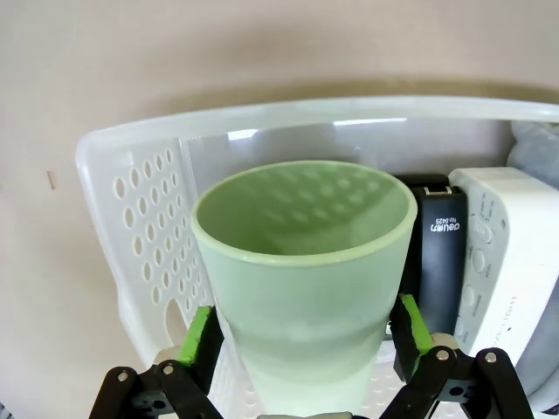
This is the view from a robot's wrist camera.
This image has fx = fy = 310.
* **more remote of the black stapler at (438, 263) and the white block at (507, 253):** The black stapler.
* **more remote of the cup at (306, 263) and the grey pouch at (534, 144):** The grey pouch.
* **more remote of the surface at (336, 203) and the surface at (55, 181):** The surface at (55, 181).
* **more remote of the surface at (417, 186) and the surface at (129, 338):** The surface at (129, 338).
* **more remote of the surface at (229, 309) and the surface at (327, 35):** The surface at (327, 35).
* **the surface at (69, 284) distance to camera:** 19.8 cm.
